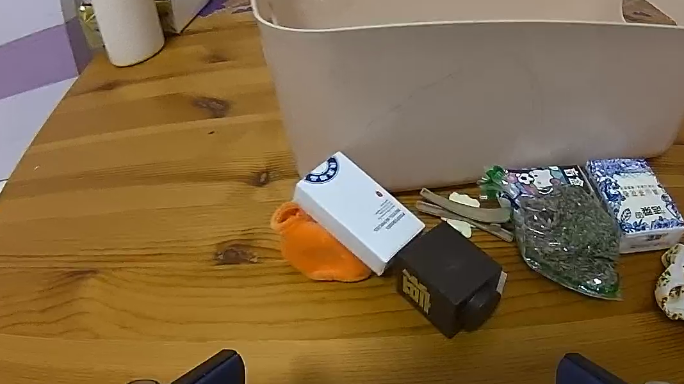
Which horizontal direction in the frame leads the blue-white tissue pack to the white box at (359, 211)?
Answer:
Left
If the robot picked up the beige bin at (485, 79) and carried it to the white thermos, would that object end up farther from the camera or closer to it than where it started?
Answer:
Farther
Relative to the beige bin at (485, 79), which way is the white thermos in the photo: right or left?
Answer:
Left
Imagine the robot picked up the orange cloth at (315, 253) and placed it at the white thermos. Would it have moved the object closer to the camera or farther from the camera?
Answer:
Farther
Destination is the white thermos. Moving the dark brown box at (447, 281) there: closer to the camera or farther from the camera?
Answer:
Farther
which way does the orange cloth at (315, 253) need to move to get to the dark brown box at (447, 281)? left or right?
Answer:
Right
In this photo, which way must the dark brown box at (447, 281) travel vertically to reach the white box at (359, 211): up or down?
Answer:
Up
